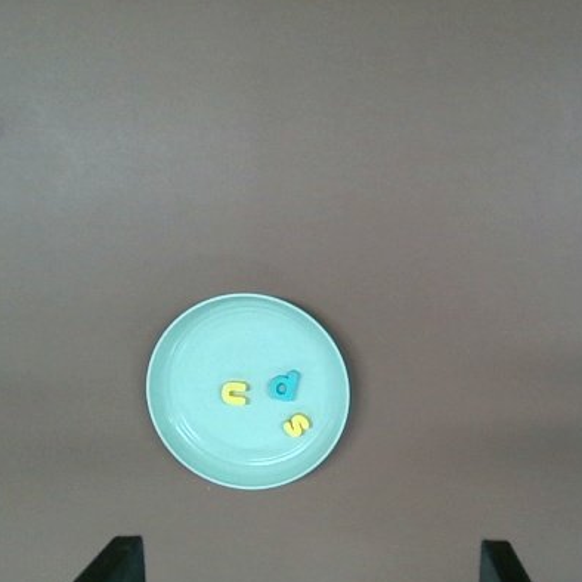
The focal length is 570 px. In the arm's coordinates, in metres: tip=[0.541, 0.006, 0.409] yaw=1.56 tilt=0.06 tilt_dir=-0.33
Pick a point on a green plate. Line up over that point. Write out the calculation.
Green plate: pixel (248, 392)
Going straight down, the gripper lands at: (347, 334)
Offset right in the picture ≈ -0.100 m
Offset up in the picture ≈ -0.058 m
Picture right, in the arm's axes = (cos(yaw), sin(yaw)) = (cos(1.56), sin(1.56)) = (0.011, 1.000)
Picture up, in the arm's axes = (-sin(yaw), cos(yaw)) = (-1.000, 0.011)
Move = offset right × picture right + offset up × picture up = -0.100 × (0.011, 1.000) + (-0.058) × (-1.000, 0.011) = (0.057, -0.101) m
Target = tip + move = (0.541, 0.006) + (0.057, -0.101) = (0.598, -0.095) m
Distance to move = √(0.057² + (-0.101)²) = 0.116 m
Lined up before moving (within 0.02 m)? 0.116 ≥ 0.02, so no
